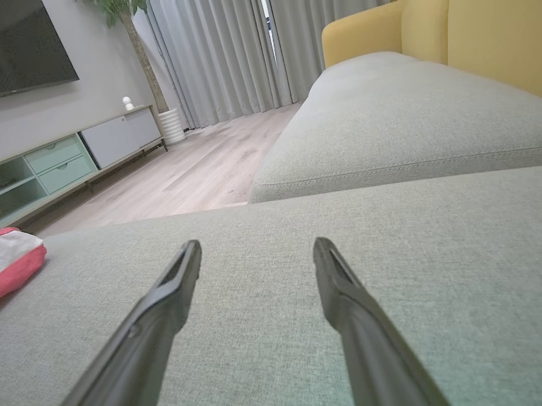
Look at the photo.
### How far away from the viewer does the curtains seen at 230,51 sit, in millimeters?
3378 mm

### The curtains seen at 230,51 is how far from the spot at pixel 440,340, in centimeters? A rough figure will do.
378 cm

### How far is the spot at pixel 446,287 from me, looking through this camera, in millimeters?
156 mm

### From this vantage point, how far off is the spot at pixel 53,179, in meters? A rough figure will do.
1.80 m

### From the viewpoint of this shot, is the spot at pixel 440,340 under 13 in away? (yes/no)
Yes

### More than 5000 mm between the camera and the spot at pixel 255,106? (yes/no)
No

